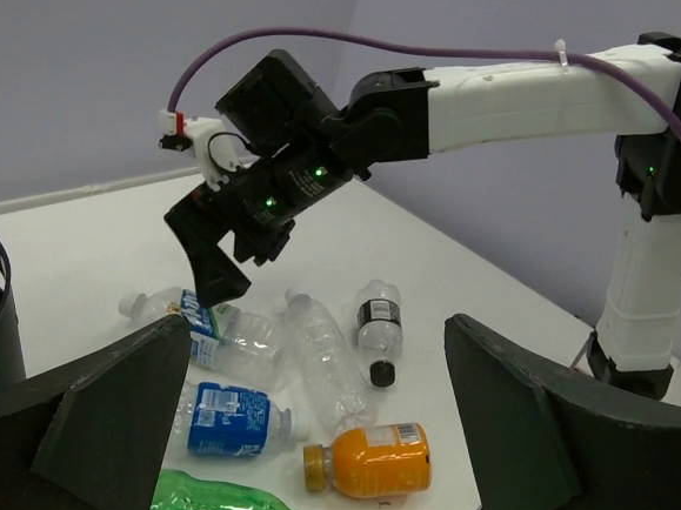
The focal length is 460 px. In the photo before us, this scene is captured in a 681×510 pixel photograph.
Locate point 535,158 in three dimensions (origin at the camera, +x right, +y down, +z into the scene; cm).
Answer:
(34.9, -17.3, 82.7)

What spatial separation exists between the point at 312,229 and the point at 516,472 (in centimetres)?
73.3

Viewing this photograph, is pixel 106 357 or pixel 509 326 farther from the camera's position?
pixel 509 326

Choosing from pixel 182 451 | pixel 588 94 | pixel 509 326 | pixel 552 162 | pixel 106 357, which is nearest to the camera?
pixel 106 357

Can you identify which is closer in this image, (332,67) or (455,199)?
(455,199)

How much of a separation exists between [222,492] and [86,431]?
1.075 ft

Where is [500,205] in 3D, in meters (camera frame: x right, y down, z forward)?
(0.309, -0.096, 0.893)

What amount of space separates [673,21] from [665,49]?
1.369ft

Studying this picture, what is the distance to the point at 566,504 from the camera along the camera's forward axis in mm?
72

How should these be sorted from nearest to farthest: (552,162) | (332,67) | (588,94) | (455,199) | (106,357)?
(106,357)
(588,94)
(552,162)
(455,199)
(332,67)

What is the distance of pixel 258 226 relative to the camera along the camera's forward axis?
425 mm

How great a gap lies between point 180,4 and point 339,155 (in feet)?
1.70

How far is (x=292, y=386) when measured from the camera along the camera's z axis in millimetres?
528

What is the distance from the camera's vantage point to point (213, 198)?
0.41m

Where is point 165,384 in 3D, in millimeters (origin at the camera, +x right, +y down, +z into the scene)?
(-48, 35, 123)

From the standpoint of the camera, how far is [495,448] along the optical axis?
0.10 meters

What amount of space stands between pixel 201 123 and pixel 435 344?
428mm

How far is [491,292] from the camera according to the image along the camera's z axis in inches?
31.51

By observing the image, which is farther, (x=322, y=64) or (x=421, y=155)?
(x=322, y=64)

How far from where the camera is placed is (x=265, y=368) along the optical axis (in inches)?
20.64

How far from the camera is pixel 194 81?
80.3 centimetres

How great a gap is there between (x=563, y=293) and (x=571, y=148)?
26.4 cm

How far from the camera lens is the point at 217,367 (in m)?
0.51
